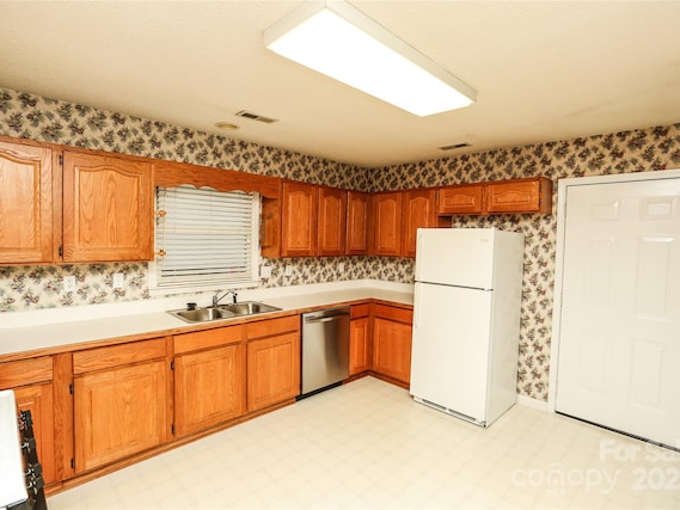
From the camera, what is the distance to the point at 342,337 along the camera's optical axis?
3.84m

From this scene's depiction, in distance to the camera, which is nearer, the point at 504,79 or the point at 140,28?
the point at 140,28

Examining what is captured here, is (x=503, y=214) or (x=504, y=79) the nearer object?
(x=504, y=79)

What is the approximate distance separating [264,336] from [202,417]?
2.48ft

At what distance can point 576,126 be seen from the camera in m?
2.91

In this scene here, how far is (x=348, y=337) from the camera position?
12.8 feet

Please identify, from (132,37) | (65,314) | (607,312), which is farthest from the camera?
(607,312)

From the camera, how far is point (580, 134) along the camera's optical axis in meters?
3.14

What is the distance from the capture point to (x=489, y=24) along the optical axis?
160cm

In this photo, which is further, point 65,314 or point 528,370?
point 528,370

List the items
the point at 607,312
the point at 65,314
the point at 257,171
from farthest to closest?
the point at 257,171 > the point at 607,312 > the point at 65,314

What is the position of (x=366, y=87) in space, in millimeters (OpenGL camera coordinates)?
(138, 880, -1992)

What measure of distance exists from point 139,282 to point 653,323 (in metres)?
4.04

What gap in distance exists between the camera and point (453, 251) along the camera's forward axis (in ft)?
11.0

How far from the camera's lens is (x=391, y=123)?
117 inches

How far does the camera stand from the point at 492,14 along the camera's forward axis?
5.02 ft

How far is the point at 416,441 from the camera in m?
2.94

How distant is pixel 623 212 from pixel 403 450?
8.45ft

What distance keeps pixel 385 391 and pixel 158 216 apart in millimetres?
2726

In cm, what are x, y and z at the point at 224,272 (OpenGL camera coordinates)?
(-111, -17, -364)

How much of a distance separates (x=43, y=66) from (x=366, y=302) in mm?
3193

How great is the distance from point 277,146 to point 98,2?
234 centimetres

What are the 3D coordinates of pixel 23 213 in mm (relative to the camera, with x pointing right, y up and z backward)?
(-1888, 249, -2261)
